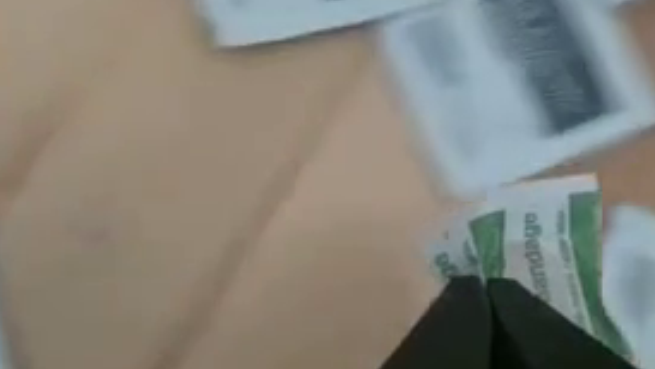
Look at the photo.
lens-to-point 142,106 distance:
16.1 cm
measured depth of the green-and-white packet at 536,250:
16.5 cm
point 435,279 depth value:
16.2 cm
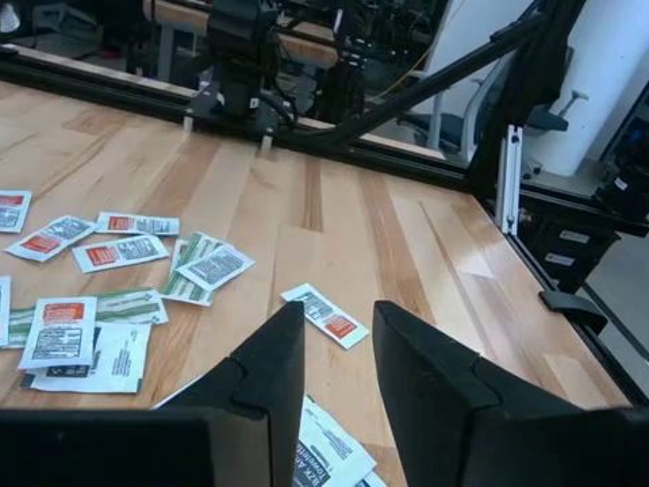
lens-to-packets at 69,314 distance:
25.3 cm
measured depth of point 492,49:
54.4 cm
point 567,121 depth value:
366.3 cm
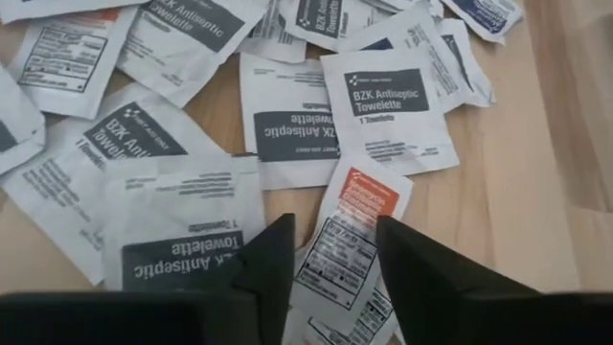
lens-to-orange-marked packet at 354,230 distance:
11.7 cm
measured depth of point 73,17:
11.4 cm
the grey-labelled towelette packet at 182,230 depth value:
10.2 cm
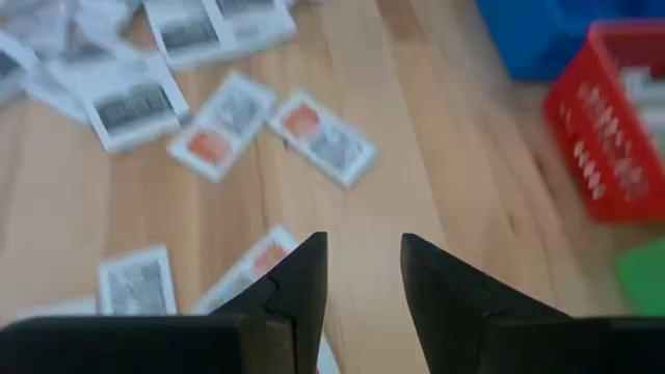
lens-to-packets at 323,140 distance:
20.2 cm
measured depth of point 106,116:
18.7 cm
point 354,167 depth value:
19.9 cm
